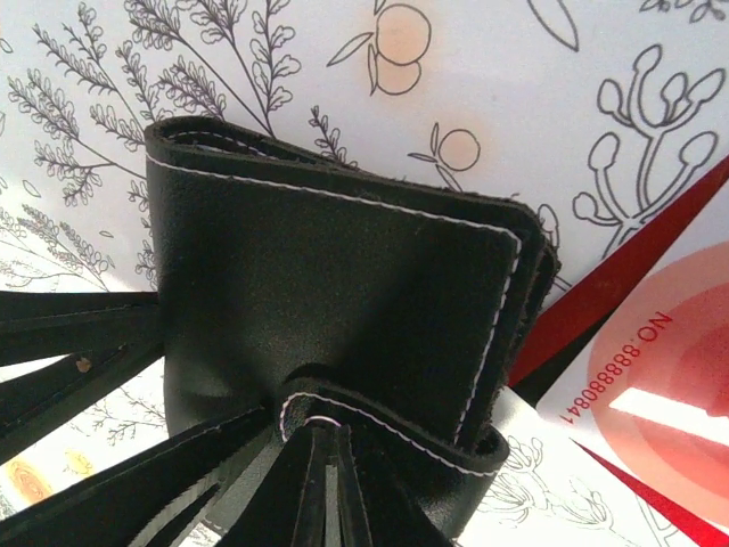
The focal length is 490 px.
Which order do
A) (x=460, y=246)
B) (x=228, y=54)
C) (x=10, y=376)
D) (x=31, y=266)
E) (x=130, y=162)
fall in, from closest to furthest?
1. (x=460, y=246)
2. (x=228, y=54)
3. (x=130, y=162)
4. (x=31, y=266)
5. (x=10, y=376)

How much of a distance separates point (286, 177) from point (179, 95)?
0.040 meters

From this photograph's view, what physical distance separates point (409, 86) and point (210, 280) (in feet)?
0.168

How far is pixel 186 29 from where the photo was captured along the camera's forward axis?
3.65 inches

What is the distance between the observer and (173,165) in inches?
3.35

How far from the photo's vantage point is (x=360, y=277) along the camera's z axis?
8.0 centimetres

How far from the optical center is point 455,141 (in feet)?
0.269

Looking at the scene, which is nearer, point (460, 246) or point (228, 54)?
point (460, 246)

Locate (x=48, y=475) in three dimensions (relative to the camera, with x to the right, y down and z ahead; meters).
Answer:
(-0.141, 0.090, 0.206)

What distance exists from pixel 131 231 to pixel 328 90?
67 mm

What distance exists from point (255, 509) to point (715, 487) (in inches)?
3.07

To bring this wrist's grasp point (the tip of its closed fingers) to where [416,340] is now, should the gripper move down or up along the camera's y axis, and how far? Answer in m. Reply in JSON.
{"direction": "up", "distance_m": 0.024}

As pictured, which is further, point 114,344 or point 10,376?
point 10,376

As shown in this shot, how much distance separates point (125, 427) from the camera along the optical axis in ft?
0.531

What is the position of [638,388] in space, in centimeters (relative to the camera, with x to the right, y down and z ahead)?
(4.6, 1.9, 8.5)

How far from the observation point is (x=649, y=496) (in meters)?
0.094

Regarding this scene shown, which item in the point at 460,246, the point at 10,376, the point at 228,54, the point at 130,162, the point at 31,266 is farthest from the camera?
the point at 10,376

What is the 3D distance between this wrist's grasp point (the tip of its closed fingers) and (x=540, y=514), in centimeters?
4.6

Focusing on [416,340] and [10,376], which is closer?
[416,340]

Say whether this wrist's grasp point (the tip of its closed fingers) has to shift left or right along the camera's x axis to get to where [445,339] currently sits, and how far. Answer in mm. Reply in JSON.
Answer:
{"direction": "right", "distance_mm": 18}

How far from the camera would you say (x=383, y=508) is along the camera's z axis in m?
0.061

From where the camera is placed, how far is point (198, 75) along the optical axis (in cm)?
9.6

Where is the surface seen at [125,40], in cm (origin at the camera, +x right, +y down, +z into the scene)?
(-5.0, -4.9, 9.9)

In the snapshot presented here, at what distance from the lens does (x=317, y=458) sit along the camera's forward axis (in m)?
0.078

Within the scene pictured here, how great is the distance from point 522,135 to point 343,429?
58mm

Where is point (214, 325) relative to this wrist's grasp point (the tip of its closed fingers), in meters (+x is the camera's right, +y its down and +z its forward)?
(-0.026, -0.024, 0.004)

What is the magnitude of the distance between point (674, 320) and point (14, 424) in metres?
0.132
